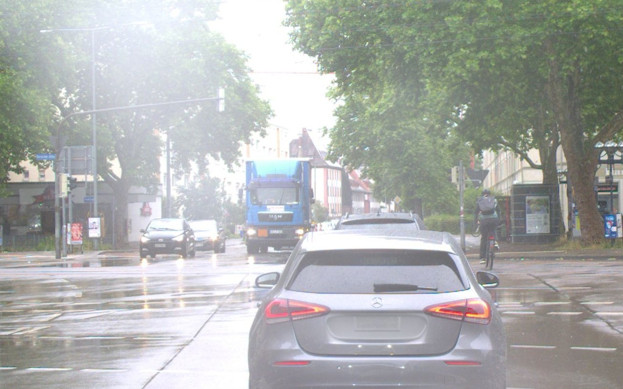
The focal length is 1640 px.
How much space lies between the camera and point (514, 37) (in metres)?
54.7

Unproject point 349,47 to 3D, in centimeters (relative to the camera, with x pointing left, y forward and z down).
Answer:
(-135, 5842, -521)

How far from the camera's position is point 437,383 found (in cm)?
1040

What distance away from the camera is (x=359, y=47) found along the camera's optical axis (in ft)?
196

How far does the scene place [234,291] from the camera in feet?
34.6

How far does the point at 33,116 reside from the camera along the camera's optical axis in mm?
77021

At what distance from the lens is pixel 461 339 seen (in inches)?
412

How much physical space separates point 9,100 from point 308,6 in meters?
21.6

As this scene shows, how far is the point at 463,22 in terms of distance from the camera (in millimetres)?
54521

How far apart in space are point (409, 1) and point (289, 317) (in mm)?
47325

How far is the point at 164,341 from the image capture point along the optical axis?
10384 millimetres

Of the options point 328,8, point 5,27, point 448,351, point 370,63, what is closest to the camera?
point 448,351

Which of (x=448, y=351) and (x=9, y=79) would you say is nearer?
(x=448, y=351)

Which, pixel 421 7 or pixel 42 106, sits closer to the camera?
pixel 421 7

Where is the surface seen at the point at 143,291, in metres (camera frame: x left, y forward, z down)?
(1.07, 10.51, 0.62)

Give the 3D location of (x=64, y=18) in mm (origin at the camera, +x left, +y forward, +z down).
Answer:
(11960, 79713, -8439)

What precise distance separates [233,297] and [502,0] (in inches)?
1784

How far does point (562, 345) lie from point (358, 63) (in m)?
49.8

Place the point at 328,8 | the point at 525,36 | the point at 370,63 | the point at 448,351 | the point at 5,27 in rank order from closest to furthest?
the point at 448,351 < the point at 525,36 < the point at 328,8 < the point at 370,63 < the point at 5,27

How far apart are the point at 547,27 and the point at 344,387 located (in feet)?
152

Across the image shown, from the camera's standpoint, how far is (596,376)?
1026 centimetres

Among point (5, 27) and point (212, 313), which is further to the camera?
point (5, 27)

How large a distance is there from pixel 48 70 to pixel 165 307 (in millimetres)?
71367
